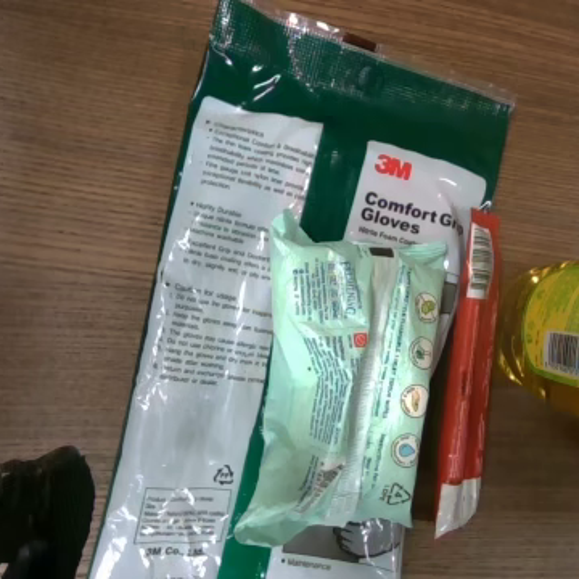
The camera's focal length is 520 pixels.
1. Is the slim red packet located at (465, 410) on the gripper's right or left side?
Right
2. How far away along the pointing direction is the slim red packet located at (465, 410) from the gripper fingertips, in cm?
11.4 cm
3. Depth to the pale green wipes packet located at (357, 291), please. (in cm)
19.4 cm
